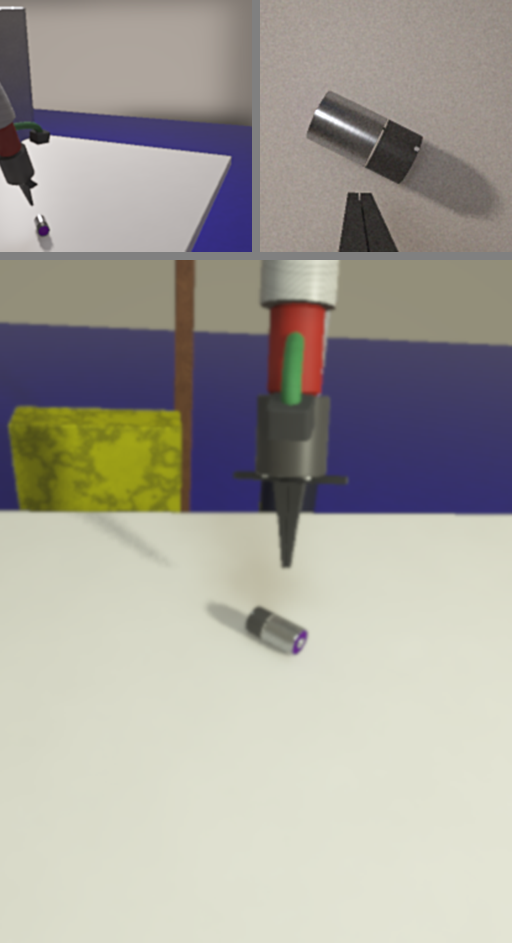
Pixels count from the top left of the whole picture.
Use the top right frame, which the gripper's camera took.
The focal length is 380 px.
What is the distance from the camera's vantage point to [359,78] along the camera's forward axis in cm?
19.3

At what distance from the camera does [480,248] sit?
0.195 metres

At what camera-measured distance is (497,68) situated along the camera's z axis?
0.639 feet

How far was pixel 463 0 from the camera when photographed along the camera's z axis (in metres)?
0.194

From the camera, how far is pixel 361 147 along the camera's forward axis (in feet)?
0.551

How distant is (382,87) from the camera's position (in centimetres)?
19.3

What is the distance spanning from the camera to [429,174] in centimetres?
19.4

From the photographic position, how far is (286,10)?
192 mm

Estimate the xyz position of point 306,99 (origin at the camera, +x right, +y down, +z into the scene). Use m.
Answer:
(-0.041, -0.014, 0.192)
